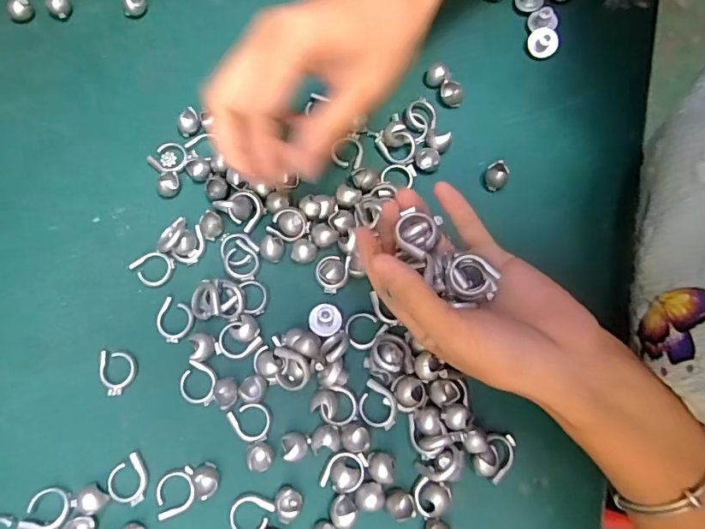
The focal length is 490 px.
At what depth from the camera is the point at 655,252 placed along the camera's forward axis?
0.871 ft

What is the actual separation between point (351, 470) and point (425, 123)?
0.774 ft

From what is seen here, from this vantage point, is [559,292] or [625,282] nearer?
[559,292]

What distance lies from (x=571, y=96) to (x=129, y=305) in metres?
0.344

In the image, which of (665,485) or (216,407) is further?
(216,407)

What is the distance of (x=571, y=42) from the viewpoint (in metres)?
0.376

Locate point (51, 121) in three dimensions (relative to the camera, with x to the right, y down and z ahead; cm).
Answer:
(-21.8, -10.4, 35.2)

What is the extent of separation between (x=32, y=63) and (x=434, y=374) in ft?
1.216

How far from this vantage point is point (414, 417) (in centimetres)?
29.6

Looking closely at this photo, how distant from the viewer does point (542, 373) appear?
23.5 cm

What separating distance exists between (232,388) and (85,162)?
194 mm

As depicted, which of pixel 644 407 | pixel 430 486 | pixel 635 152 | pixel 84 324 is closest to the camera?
pixel 644 407

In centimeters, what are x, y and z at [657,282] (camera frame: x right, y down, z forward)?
(16.0, 1.0, 26.2)

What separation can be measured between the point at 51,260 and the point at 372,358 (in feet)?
0.733

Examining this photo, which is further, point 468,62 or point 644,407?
point 468,62

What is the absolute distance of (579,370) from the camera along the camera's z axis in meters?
0.235

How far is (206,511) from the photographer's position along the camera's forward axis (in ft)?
0.925

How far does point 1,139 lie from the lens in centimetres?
34.6

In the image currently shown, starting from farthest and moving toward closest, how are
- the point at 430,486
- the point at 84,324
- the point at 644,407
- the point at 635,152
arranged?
1. the point at 635,152
2. the point at 84,324
3. the point at 430,486
4. the point at 644,407

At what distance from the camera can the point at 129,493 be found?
0.283 metres

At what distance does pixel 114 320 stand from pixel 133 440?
76 millimetres

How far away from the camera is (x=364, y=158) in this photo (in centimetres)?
34.0

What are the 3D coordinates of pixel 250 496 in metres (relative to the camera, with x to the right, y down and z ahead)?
(-0.060, 0.135, 0.286)
